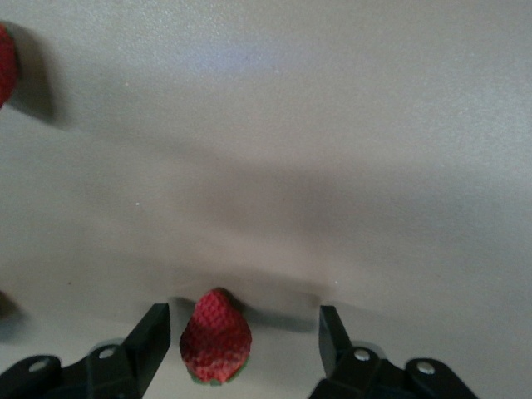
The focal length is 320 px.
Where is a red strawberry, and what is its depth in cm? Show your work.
Location: (214, 344)
Opposite edges: (184, 361), (243, 317)
Span in pixels = sqrt((243 - 184)**2 + (361 - 317)**2) = 74 px
Physical span ~ 3.1 cm
Depth = focal length * physical span / span in pixels = 320 * 3.1 / 74 = 13.4 cm
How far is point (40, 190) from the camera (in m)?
0.144
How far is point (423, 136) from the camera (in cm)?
13.3
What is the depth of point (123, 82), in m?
0.130
